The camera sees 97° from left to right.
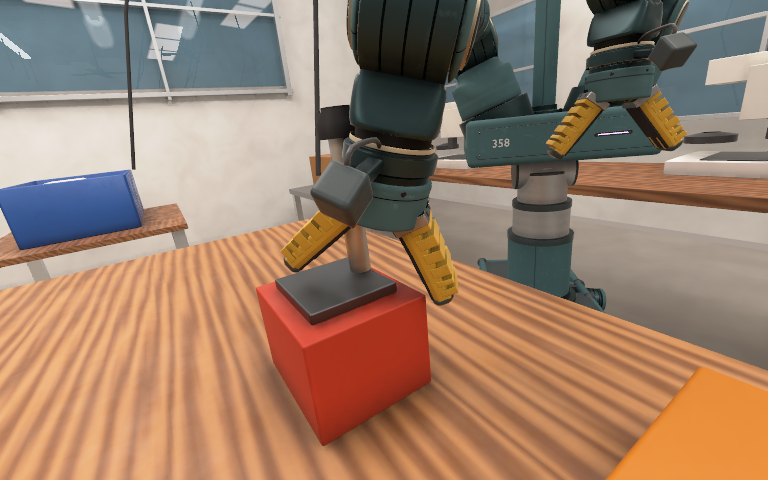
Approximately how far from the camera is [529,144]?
71.8 cm

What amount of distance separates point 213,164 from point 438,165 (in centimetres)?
263.1

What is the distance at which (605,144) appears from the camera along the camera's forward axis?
27.20 inches

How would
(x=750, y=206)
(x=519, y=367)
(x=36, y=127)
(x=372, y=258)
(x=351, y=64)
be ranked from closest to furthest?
(x=519, y=367) < (x=372, y=258) < (x=750, y=206) < (x=36, y=127) < (x=351, y=64)

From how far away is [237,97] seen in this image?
3.615 metres

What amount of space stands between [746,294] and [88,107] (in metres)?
4.843

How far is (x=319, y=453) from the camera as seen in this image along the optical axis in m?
0.255

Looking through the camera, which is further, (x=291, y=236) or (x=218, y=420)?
(x=291, y=236)

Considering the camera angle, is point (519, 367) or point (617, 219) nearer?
point (519, 367)

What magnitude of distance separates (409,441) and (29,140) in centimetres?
404.9

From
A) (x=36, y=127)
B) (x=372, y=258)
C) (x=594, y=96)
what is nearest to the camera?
(x=594, y=96)

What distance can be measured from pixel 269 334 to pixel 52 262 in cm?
396.6

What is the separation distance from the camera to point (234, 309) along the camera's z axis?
0.492 m

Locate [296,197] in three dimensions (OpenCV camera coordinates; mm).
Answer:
(-899, -437, 3505)

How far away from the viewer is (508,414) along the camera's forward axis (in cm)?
27.2

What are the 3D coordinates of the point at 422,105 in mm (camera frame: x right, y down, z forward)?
(24, -85, 215)

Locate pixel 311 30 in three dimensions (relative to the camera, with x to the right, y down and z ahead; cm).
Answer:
(-82.7, -238.9, 388.9)

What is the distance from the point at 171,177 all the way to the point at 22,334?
3457 mm

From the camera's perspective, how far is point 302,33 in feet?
12.607

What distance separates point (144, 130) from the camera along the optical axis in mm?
3240

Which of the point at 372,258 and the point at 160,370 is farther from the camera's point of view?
the point at 372,258

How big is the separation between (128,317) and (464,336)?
1.577 ft

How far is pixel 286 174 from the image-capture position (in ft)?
13.342
